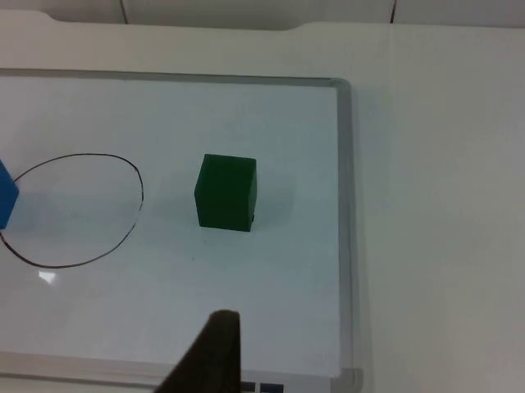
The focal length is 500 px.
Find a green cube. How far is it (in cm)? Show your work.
Pixel: (226, 183)
Endpoints: (221, 228), (229, 156)
Size in the image = √((229 − 221)² + (228 − 156)²) = 72 px
Physical size ≈ 6.8 cm
Depth = focal length × physical size / size in the image = 500 × 6.8 / 72 = 47.2 cm
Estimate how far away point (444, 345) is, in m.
0.398
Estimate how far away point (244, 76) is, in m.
0.629
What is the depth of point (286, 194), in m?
0.500
